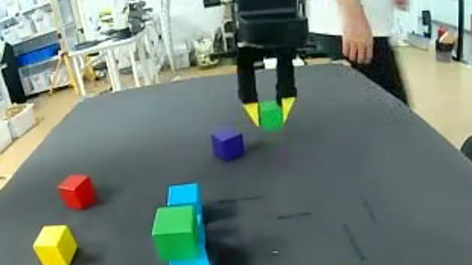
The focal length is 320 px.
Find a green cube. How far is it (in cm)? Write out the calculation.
Pixel: (175, 224)
Endpoints: (172, 208), (178, 259)
Apparent size = sqrt((178 - 172)^2 + (259 - 208)^2) = 51 px
True size ≈ 3.9 cm
Depth = focal length * true size / apparent size = 320 * 3.9 / 51 = 24.5 cm
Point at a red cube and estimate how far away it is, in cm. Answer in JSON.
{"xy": [78, 194], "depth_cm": 35.0}
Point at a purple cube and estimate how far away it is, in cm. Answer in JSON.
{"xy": [227, 140], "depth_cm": 40.0}
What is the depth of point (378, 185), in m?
0.33
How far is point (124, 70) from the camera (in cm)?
343.8
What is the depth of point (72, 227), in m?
0.33
